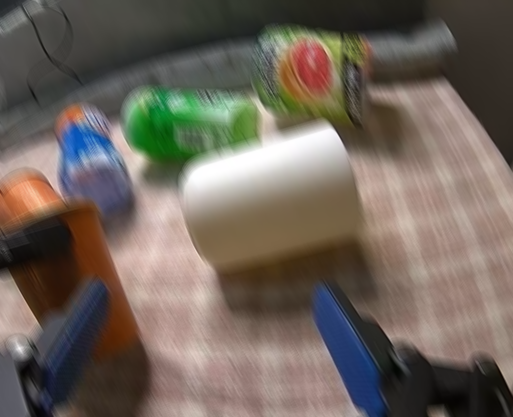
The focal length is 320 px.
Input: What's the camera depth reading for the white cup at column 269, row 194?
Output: 164 millimetres
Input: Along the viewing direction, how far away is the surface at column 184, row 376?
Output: 165 millimetres
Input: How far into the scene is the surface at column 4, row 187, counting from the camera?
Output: 221 millimetres
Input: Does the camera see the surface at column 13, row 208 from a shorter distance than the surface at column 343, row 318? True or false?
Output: False
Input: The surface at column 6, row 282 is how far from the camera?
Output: 233 millimetres
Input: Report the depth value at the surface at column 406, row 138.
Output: 255 millimetres
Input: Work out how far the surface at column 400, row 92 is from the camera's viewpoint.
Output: 299 millimetres
